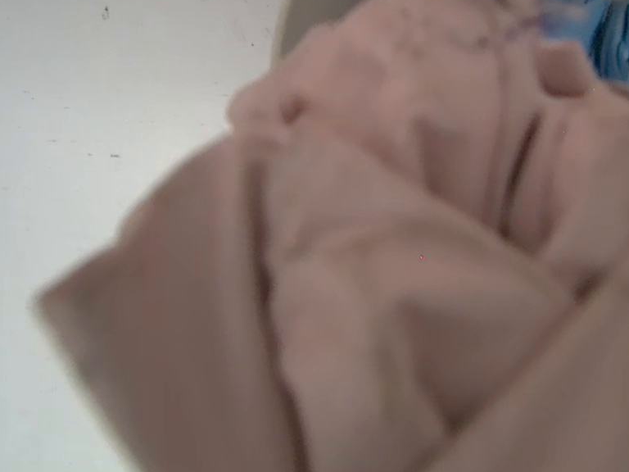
the point at (x=66, y=201) or the point at (x=6, y=444) farther away = The point at (x=6, y=444).
the point at (x=192, y=49) or the point at (x=35, y=260) farther away = The point at (x=35, y=260).
the point at (x=206, y=46) or the point at (x=42, y=352) farther away = The point at (x=42, y=352).
camera-to-point at (x=21, y=392) distance = 29 cm.
distance between the point at (x=42, y=352) and the point at (x=6, y=444) = 5 cm.
Distance (the point at (x=66, y=201), the point at (x=206, y=46)) = 9 cm.
